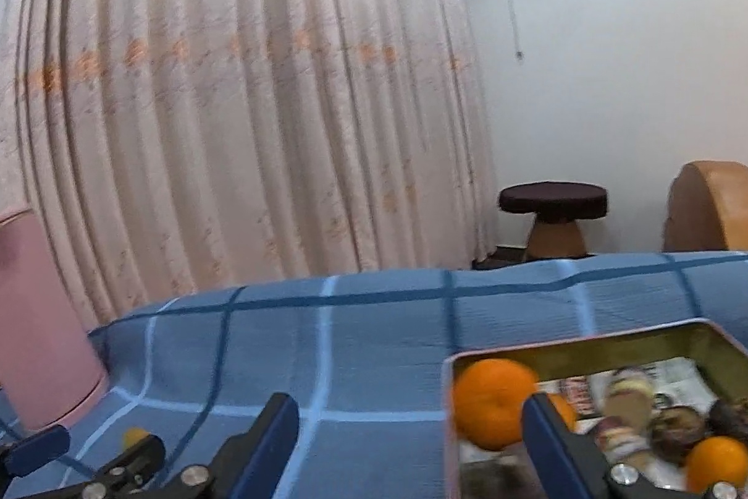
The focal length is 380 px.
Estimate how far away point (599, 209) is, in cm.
174.8
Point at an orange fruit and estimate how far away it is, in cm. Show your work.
Location: (491, 392)
Edge pixels: (477, 445), (503, 359)
Apparent size = sqrt((503 - 477)^2 + (445 - 359)^2) = 90 px
True size: about 4.4 cm
Depth = focal length * true size / apparent size = 380 * 4.4 / 90 = 18.6 cm
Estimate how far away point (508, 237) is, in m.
2.557
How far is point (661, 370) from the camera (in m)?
0.229
